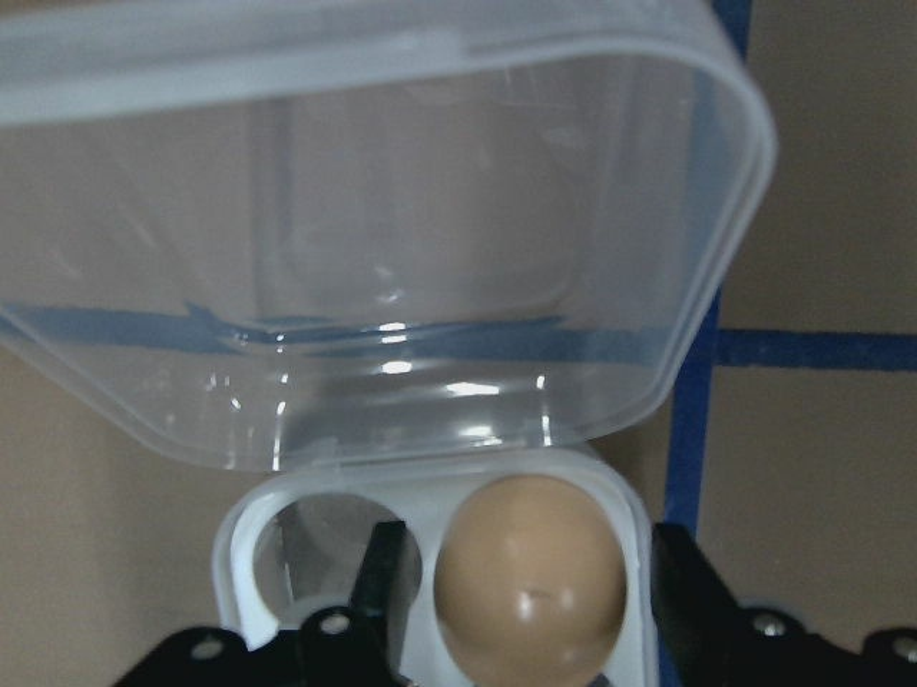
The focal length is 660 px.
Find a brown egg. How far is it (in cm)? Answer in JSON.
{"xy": [530, 586], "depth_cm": 13.1}
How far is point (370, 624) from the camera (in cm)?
11.4
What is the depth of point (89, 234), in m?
0.175
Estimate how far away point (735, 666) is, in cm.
10.0
